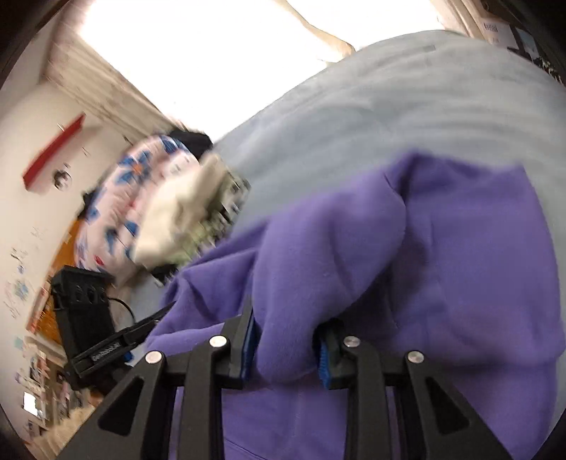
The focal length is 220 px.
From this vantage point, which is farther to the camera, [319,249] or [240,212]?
[240,212]

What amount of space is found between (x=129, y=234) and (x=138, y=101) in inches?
40.73

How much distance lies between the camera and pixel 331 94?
0.499 m

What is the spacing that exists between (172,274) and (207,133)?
1048mm

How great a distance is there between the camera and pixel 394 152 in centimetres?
26.6

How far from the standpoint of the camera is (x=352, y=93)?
43.2 cm

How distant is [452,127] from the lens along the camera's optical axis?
21.0cm

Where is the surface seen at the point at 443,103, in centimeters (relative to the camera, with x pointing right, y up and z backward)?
(27.5, 24.2, -23.7)

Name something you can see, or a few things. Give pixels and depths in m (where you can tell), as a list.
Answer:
- floral pillow (141, 198): 0.744 m
- hoodie (477, 265)

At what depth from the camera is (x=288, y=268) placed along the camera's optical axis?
91 millimetres

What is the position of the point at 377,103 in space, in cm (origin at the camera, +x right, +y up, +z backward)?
(19.6, 29.4, -35.6)

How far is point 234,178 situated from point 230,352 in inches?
20.33

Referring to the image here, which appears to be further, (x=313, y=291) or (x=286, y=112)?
(x=286, y=112)

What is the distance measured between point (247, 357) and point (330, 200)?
0.083m

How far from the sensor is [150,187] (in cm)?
79.0

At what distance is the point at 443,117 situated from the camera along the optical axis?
229 mm

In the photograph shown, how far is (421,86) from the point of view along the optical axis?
291mm

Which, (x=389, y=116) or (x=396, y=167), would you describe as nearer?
(x=396, y=167)
